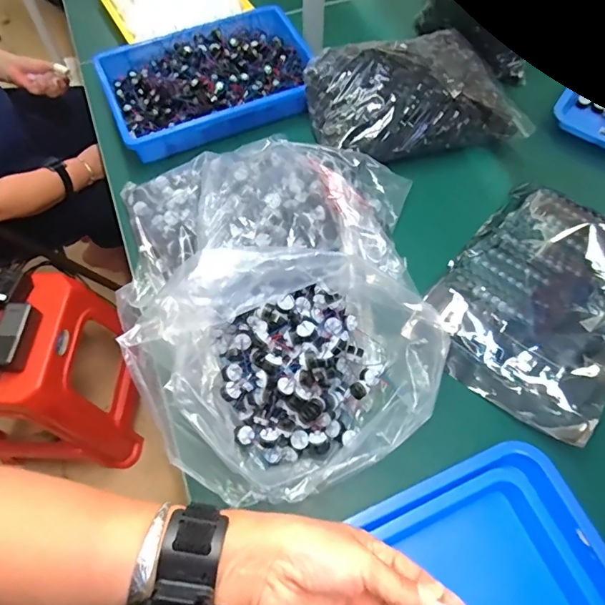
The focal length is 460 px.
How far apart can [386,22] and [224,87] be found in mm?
501

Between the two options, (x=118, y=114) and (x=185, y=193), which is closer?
(x=185, y=193)

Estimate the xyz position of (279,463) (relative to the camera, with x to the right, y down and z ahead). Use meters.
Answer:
(-0.028, 0.197, 0.566)

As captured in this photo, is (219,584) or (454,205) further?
(454,205)

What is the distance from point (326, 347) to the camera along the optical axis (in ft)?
1.875

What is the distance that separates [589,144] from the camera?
0.824m

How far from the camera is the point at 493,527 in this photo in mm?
551

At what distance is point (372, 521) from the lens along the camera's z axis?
517mm

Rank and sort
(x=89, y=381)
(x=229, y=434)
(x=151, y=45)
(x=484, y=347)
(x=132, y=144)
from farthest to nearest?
(x=89, y=381), (x=151, y=45), (x=132, y=144), (x=484, y=347), (x=229, y=434)

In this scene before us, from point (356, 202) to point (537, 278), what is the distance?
0.904 feet

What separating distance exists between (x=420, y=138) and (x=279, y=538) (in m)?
0.653

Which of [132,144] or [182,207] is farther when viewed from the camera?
[132,144]

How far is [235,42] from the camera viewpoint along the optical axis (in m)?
0.861

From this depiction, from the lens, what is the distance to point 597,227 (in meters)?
0.657

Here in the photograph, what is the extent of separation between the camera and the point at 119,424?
4.004 ft

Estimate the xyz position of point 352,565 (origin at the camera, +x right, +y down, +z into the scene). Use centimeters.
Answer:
(3.1, 16.0, 28.2)

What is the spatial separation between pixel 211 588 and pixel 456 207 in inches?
31.02

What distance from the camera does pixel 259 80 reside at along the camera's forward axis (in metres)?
0.829

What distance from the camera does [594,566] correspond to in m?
0.512

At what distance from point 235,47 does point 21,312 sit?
0.664m

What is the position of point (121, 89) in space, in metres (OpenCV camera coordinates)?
(-0.339, -0.399, 0.870)

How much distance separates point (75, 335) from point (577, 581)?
977 millimetres

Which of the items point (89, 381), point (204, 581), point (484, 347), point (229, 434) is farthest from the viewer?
point (89, 381)
